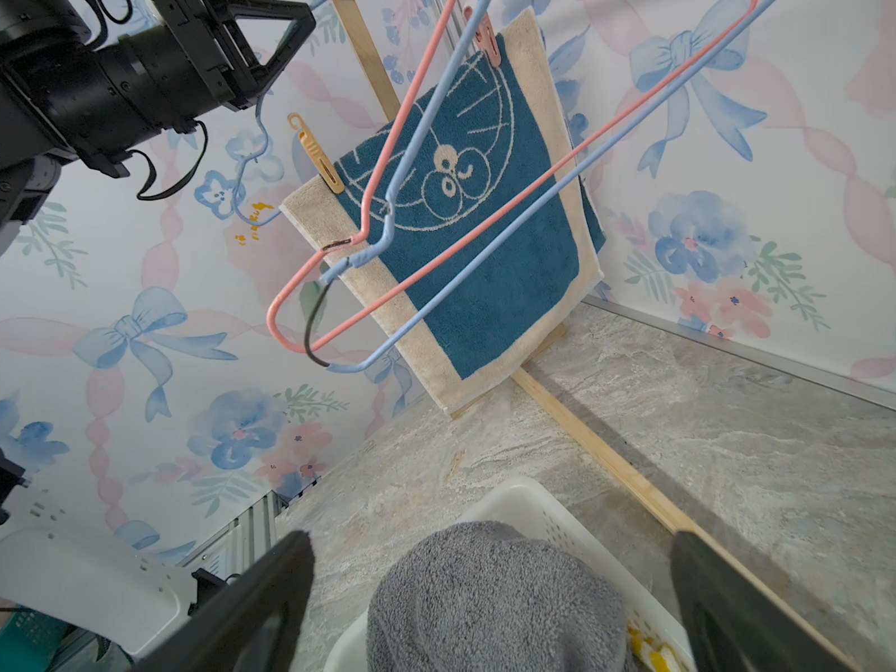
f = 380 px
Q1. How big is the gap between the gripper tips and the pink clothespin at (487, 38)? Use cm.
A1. 44.5 cm

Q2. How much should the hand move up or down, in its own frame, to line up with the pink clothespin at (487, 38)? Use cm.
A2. up by 17.1 cm

